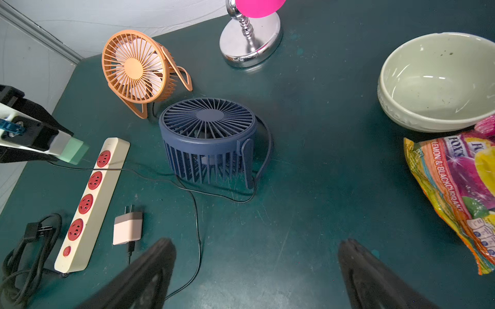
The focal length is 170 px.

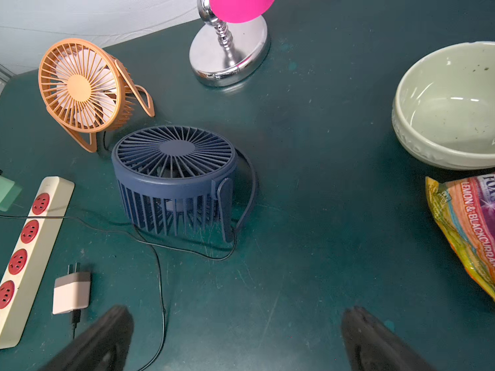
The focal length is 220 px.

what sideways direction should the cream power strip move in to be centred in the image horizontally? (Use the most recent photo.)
Right.
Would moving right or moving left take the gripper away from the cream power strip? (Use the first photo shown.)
Right.
